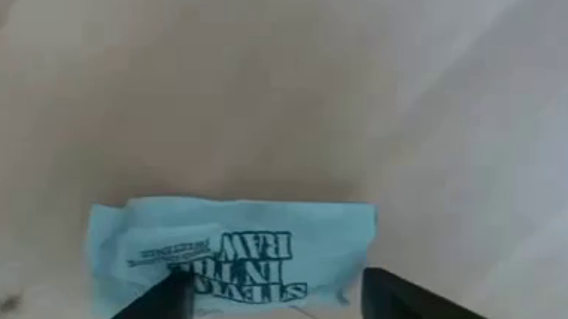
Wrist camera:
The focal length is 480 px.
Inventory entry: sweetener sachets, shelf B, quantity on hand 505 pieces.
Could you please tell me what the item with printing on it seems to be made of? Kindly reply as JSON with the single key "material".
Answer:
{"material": "paper"}
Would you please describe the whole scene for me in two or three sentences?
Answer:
A pale blue Stevia sachet with dark, upside-down printing lies on a plain, light-coloured surface. The dark tips of the gripper reach in from the bottom edge, close to the sachet. The rest of the surface looks mostly empty and rather blurry.
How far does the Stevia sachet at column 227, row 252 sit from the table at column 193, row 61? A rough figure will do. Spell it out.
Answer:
Four centimetres.
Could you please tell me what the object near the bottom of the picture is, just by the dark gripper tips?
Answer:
It is a small sachet of Stevia sweetener.
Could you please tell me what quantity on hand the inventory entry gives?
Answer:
505 pieces
